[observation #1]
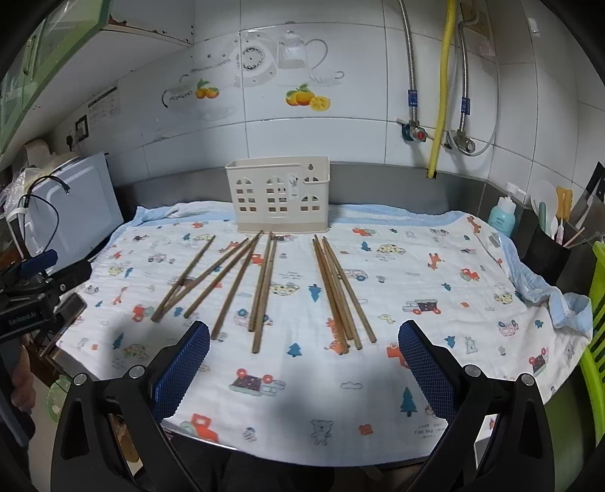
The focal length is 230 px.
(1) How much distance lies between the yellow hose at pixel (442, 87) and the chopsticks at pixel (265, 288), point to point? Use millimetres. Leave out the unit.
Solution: 556
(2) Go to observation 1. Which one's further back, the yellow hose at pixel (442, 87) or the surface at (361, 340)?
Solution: yellow hose at pixel (442, 87)
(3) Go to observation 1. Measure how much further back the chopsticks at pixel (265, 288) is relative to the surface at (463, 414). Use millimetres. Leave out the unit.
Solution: 294
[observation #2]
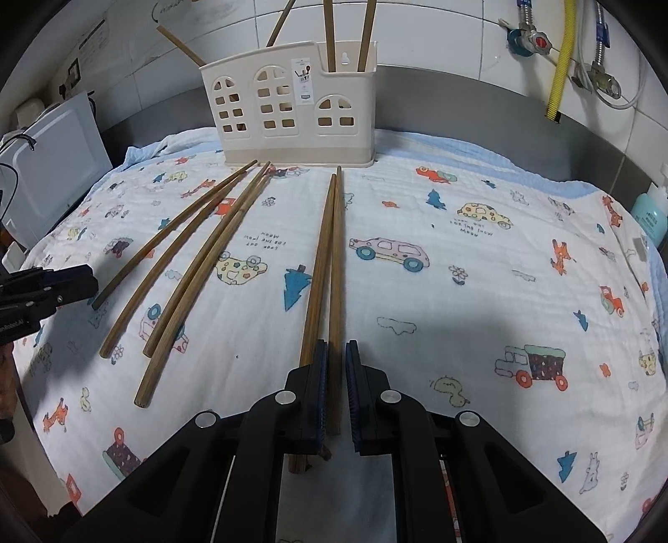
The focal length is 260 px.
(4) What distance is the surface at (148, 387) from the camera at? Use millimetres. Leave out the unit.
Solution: 113
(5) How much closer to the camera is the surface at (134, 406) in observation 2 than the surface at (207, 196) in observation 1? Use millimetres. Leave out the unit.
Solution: 461
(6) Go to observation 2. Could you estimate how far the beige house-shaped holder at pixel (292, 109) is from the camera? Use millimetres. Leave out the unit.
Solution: 217
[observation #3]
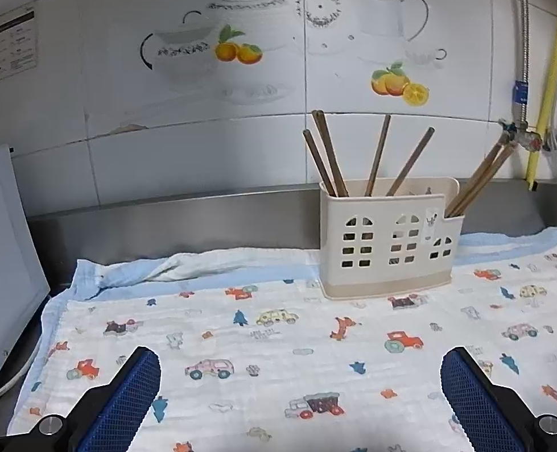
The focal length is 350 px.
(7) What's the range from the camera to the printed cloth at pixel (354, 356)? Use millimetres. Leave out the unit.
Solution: 353
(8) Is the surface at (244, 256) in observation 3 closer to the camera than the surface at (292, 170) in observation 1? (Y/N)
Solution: N
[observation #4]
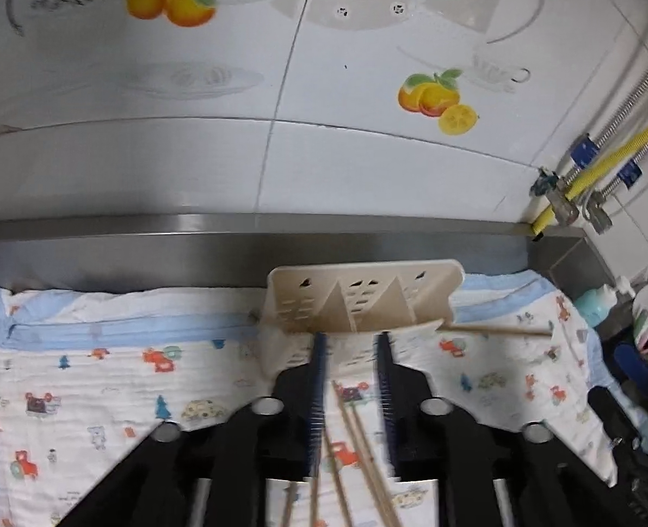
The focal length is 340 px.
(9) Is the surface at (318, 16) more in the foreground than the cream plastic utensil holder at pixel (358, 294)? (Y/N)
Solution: Y
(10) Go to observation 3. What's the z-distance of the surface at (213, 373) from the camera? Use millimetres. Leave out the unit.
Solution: 340
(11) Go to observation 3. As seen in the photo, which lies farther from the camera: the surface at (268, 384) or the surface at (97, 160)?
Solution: surface at (97, 160)
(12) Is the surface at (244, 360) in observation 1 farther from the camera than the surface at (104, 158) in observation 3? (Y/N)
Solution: N
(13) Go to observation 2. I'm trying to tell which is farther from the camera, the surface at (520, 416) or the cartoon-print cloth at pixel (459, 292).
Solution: cartoon-print cloth at pixel (459, 292)
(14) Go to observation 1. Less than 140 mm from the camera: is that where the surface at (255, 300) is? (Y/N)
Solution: N
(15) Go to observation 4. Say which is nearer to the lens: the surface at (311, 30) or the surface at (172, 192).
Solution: surface at (311, 30)
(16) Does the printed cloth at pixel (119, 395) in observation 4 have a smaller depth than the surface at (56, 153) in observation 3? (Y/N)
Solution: Y
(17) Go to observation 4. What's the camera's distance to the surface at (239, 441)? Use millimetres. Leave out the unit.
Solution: 66
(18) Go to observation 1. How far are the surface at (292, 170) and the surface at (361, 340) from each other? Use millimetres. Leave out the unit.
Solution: 297
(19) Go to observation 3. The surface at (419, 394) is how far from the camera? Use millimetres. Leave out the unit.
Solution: 295
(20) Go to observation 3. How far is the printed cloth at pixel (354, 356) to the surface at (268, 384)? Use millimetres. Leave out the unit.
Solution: 98
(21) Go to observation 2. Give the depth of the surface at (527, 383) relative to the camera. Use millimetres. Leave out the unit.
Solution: 106
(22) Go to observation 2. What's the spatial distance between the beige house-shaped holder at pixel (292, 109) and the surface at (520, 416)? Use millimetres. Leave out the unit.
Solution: 310
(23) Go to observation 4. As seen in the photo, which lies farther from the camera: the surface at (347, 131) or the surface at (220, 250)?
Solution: surface at (220, 250)
